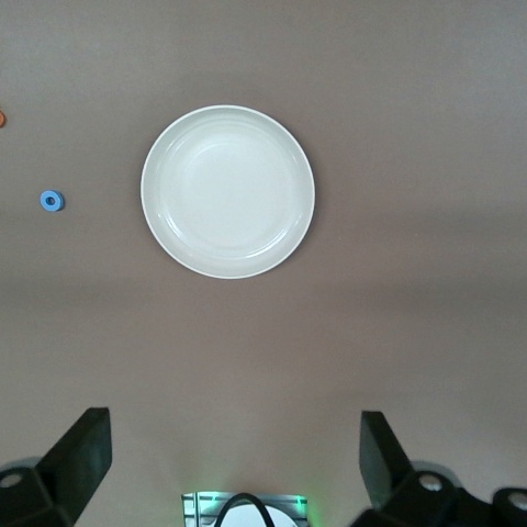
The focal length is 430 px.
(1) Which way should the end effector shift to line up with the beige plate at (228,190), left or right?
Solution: left
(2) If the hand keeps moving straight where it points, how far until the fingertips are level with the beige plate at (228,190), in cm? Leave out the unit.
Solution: 35.3
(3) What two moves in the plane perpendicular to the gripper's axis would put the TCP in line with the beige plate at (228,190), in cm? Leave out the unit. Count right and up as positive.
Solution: [-3.1, 10.8]
